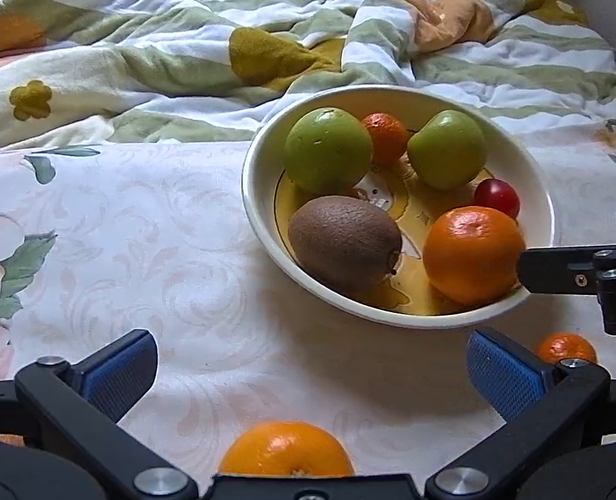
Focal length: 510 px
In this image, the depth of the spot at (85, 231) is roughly 29.8 centimeters.
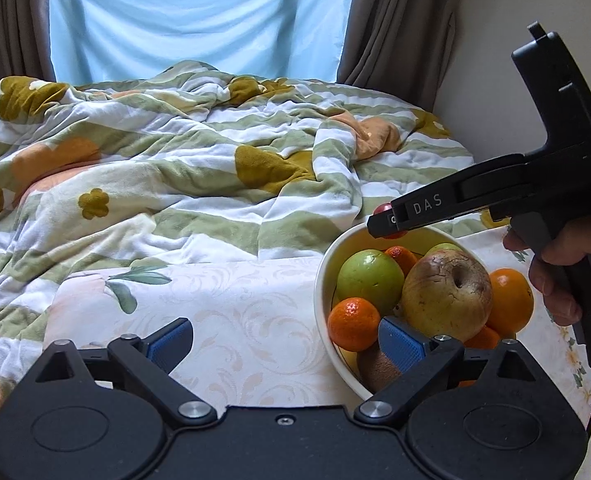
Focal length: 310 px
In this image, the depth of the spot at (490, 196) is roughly 11.7 centimeters.
